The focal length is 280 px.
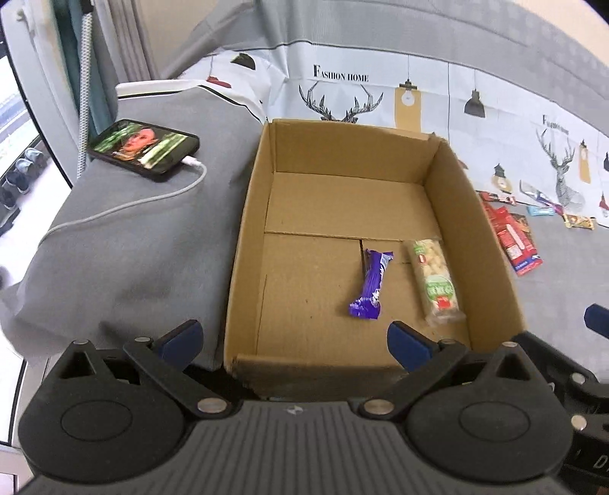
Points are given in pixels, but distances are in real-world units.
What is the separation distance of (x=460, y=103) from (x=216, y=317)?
2.137ft

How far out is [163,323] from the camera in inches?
9.42

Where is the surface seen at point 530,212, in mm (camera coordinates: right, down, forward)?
(521, -95, 468)

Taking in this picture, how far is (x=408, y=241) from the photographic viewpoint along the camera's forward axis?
0.380 m

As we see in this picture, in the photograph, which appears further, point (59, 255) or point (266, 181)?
point (266, 181)

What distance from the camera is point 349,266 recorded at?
36.5 cm

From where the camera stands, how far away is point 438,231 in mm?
402

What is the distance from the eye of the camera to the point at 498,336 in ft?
0.797

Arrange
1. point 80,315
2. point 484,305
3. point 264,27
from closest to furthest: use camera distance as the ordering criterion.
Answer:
point 80,315 → point 484,305 → point 264,27

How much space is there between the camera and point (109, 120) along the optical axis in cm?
62.6

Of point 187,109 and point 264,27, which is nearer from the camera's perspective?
point 187,109

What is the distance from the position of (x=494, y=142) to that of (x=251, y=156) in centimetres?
55.7

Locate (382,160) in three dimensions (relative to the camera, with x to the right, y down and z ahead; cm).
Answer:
(14.1, -15.5, 43.7)

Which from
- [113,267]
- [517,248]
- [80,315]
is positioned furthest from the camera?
[517,248]

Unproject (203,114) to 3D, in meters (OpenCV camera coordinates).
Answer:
(-0.135, -0.202, 0.358)

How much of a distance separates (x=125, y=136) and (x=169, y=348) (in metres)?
0.326

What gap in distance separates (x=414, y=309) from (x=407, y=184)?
24.2 centimetres

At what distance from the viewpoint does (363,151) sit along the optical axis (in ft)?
1.399

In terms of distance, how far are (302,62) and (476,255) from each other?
0.512m

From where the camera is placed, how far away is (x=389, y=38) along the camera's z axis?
1.548 feet

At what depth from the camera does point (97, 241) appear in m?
0.224

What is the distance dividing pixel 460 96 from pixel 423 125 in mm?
126

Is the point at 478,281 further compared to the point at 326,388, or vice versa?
the point at 478,281
